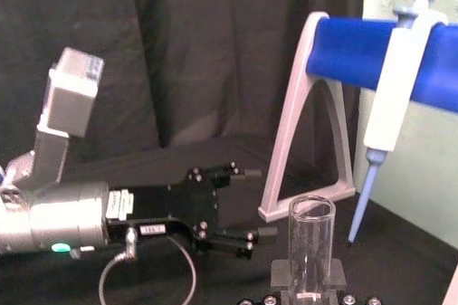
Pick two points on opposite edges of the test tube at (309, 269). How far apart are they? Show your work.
Actual size ≈ 1.6 cm
Endpoints: (291, 269), (330, 269)
Size in pixels = 330 - 291 = 39 px
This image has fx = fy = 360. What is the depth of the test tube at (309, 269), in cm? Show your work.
Depth = focal length · actual size / size in pixels = 360 · 1.6 / 39 = 14.8 cm
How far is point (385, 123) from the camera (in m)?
0.31
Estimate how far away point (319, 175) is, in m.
0.65
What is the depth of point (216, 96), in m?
0.76
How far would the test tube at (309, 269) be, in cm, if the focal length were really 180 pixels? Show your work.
Depth = focal length · actual size / size in pixels = 180 · 1.6 / 39 = 7.4 cm
